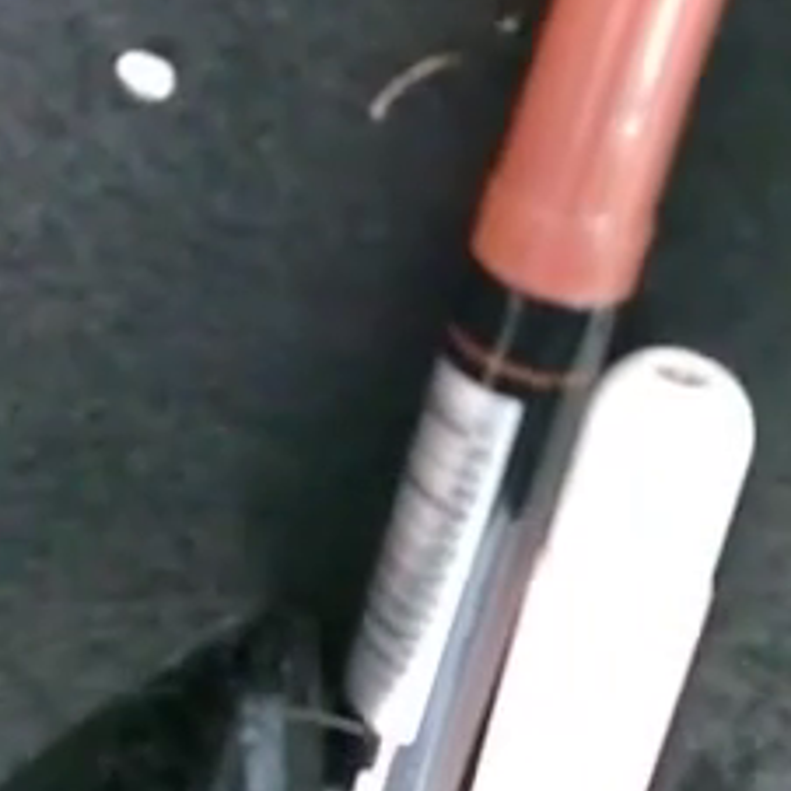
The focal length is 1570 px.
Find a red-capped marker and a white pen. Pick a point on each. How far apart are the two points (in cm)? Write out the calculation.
Red-capped marker: at (582, 169), depth ≈ 10.3 cm
White pen: at (610, 624), depth ≈ 11.9 cm
Offset in the image plane ≈ 3.2 cm
Depth offset = 11.9 - 10.3 = 1.6 cm
Distance = sqrt(offset in the image plane^2 + depth offset^2) = sqrt(3.2^2 + 1.6^2) = 3.6 cm
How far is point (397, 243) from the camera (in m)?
0.11
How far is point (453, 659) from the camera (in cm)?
12.0
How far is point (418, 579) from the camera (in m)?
0.12
